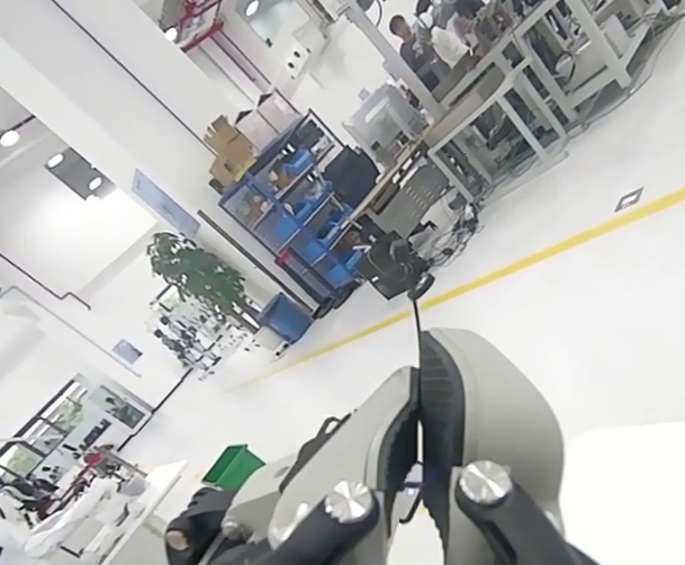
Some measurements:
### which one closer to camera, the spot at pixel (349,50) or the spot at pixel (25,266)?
The spot at pixel (349,50).

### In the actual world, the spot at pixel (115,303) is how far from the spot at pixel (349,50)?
5.25m.

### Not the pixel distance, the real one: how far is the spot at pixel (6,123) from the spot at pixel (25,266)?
2.43m.

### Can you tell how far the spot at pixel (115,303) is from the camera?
8.67m.

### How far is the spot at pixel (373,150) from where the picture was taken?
4.39m.

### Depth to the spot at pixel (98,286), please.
8.74m.

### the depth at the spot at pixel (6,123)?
9.37m.

